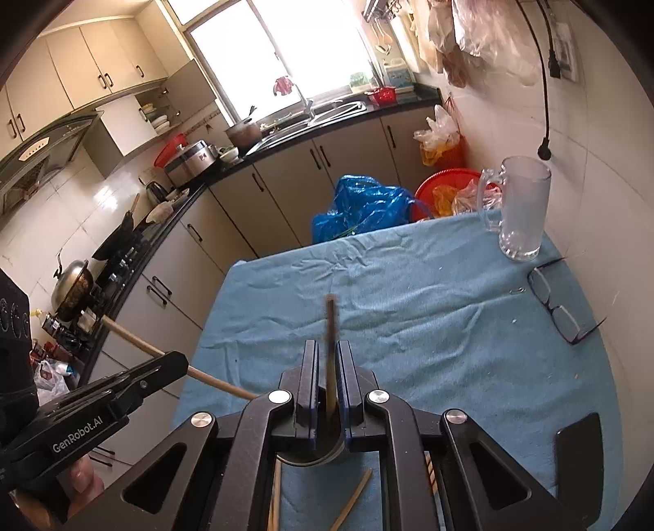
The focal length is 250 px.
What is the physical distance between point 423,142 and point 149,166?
1865 millimetres

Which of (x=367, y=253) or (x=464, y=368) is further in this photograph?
(x=367, y=253)

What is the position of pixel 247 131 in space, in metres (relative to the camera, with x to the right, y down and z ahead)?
(-0.506, -1.016, 1.420)

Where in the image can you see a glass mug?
[522,213]

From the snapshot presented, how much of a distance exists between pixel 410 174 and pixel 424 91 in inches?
20.47

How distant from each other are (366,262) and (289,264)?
0.17 meters

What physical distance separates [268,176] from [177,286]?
78.3cm

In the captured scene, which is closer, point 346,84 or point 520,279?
point 520,279

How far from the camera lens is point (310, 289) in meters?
0.45

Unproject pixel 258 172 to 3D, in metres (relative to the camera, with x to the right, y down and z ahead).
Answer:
(-0.369, -0.628, 1.308)

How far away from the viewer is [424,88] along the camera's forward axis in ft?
3.30

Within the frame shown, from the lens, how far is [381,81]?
1.18 meters

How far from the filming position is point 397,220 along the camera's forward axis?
64.1cm

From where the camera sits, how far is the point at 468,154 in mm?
854

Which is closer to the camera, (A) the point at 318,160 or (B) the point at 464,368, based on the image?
(B) the point at 464,368

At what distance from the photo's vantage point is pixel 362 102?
1187 millimetres

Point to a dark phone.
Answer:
(580, 454)

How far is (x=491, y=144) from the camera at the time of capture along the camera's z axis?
61.3 centimetres

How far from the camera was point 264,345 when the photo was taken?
0.40 metres

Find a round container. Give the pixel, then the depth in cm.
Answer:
(322,459), 17.7 cm
